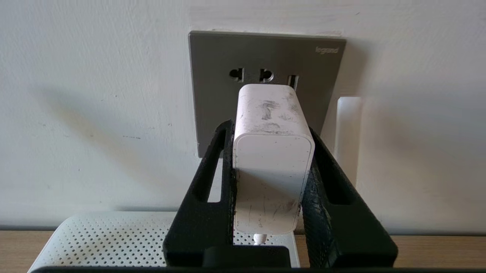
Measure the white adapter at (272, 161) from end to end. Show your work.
Real span ≈ 7.3 cm
Endpoints: (268, 233), (277, 84)
Span in pixels = √((277 − 268)² + (233 − 84)²) = 149 px
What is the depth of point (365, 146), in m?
0.199
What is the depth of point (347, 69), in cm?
15.9
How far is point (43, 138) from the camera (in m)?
0.190
